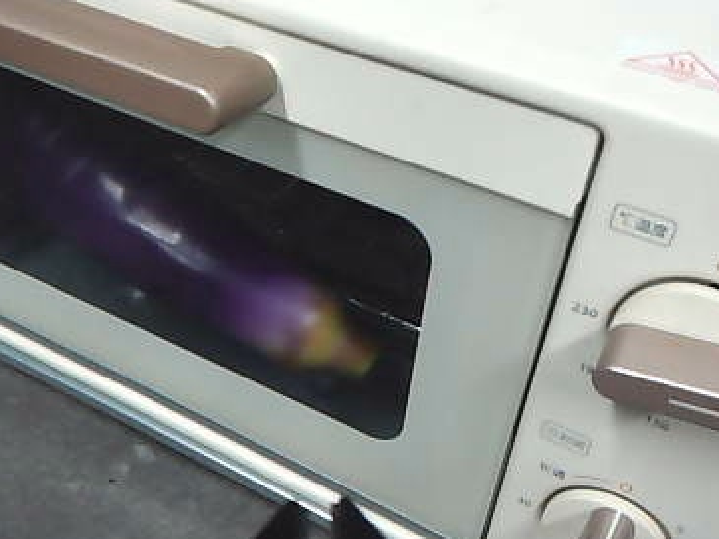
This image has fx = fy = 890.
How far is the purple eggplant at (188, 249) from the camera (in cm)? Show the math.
True size ≈ 13.8 cm
Edge pixels: (22, 138), (368, 369)
Size in pixels = √((368 − 22)² + (369 − 138)²) = 416 px
Depth = focal length × true size ÷ size in pixels = 890 × 13.8 ÷ 416 = 29.5 cm
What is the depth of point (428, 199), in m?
0.222
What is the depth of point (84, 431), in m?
0.373
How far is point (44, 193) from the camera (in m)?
0.309
